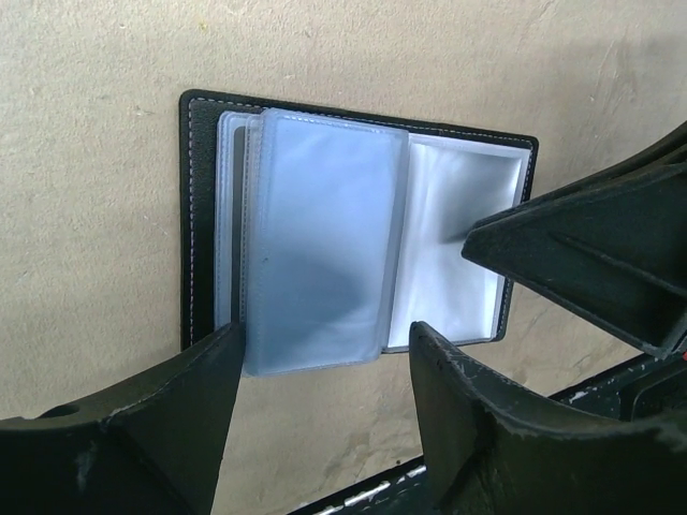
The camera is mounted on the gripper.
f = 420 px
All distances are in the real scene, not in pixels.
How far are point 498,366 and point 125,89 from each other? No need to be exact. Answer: About 0.22 metres.
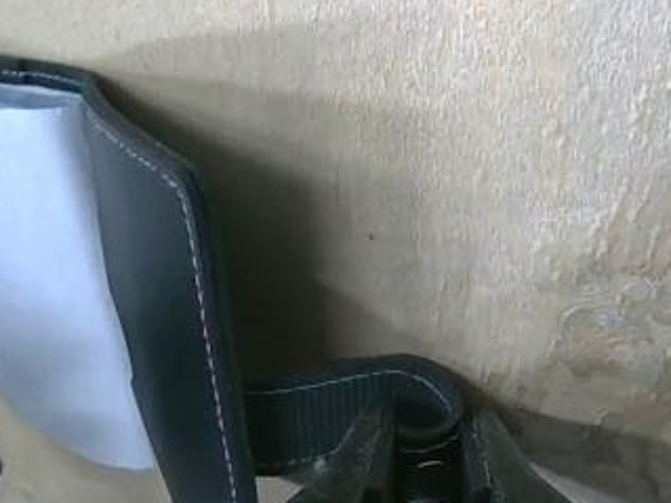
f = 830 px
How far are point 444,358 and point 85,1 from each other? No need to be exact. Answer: About 0.10 metres.
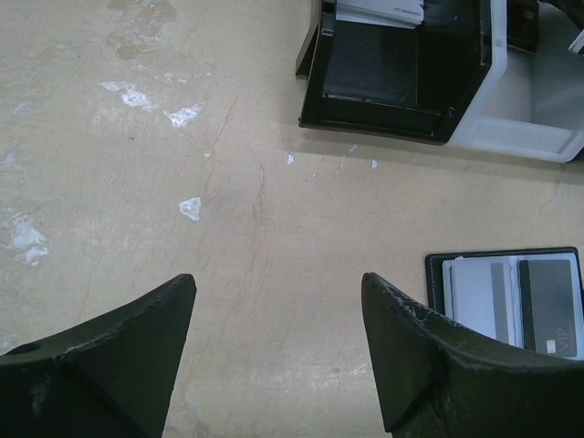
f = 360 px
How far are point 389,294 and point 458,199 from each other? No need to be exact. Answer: About 0.23 metres.
